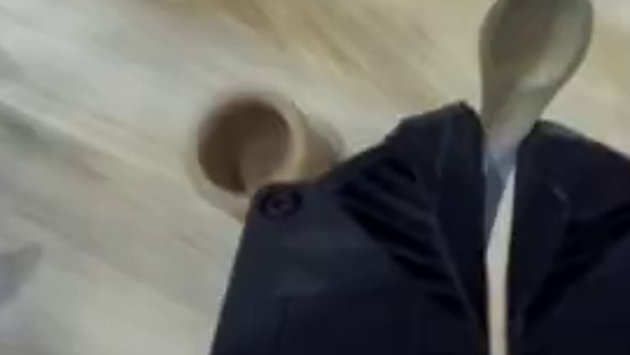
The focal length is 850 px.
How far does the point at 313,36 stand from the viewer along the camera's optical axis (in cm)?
47.5

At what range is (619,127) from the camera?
1.375 feet

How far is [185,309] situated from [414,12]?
0.192 metres

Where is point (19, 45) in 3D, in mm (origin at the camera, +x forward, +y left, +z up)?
(520, 163, 76)

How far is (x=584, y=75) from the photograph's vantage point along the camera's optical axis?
0.430 meters

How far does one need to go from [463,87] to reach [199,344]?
0.600ft

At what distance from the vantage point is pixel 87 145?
1.619ft

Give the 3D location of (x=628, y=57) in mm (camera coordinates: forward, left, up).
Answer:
(426, -164, 62)

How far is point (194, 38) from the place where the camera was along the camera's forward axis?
0.493m

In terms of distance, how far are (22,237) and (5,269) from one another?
18 millimetres

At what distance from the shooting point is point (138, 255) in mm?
470

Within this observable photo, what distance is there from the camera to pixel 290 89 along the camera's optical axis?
471 millimetres

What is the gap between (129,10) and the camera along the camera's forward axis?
0.508 metres

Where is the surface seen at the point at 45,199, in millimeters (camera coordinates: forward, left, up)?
(491, 138, -10)

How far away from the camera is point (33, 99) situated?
509 mm
